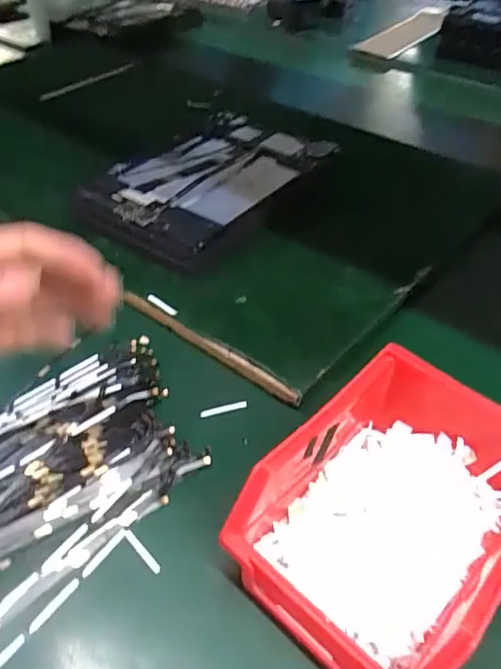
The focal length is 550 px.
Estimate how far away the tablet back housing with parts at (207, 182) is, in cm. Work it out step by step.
Edge pixels: (78, 214), (337, 147)
Physical span ≈ 25.9 cm
Apparent span = √((337 - 78)² + (214 - 147)²) = 268 px
Distance = focal length × physical span / apparent span = 550 × 25.9 / 268 = 53.2 cm
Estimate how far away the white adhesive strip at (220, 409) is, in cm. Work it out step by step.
Edge pixels: (199, 415), (247, 403)
Physical span ≈ 3.3 cm
Apparent span = √((247 - 199)² + (415 - 403)²) = 49 px
Distance = focal length × physical span / apparent span = 550 × 3.3 / 49 = 37.0 cm
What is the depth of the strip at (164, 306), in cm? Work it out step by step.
Edge pixels: (147, 295), (177, 315)
Physical span ≈ 2.8 cm
Apparent span = √((177 - 147)² + (315 - 295)²) = 36 px
Distance = focal length × physical span / apparent span = 550 × 2.8 / 36 = 42.8 cm
